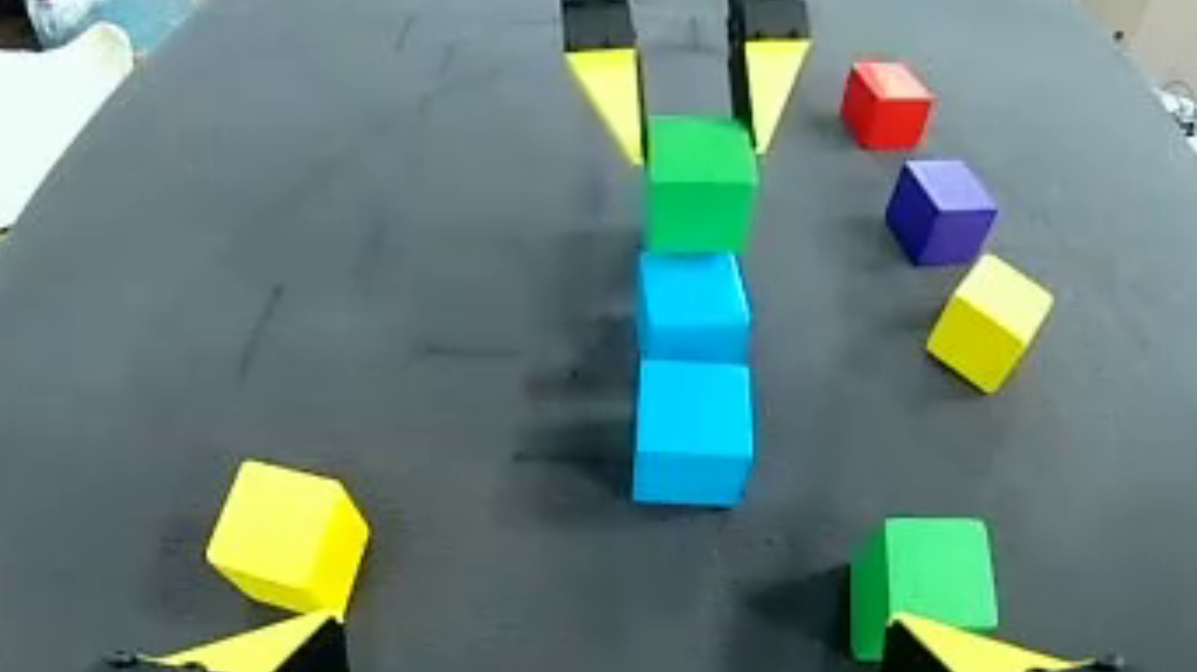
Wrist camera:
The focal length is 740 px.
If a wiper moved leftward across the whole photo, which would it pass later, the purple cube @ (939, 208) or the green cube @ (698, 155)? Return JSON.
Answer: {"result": "the green cube"}
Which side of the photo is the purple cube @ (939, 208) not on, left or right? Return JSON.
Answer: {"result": "left"}
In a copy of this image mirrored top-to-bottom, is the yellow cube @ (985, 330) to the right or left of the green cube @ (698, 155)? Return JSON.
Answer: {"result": "right"}
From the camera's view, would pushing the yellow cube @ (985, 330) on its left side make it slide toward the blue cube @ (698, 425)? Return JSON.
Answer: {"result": "no"}
